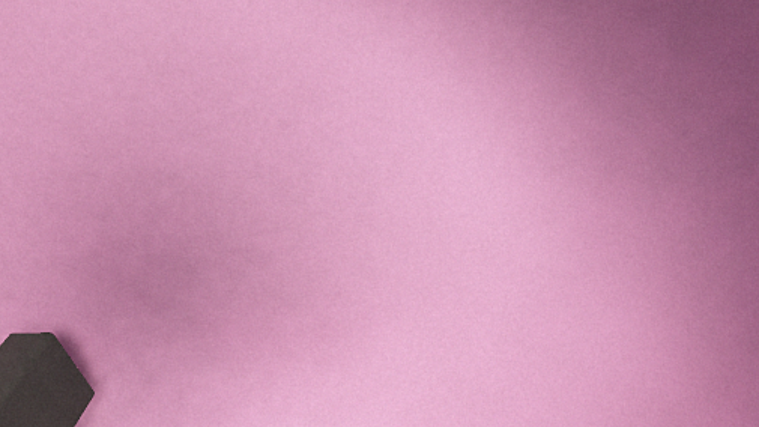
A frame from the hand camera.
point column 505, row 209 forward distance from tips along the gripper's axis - 0.01 m
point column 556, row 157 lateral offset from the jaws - 0.02 m to the right
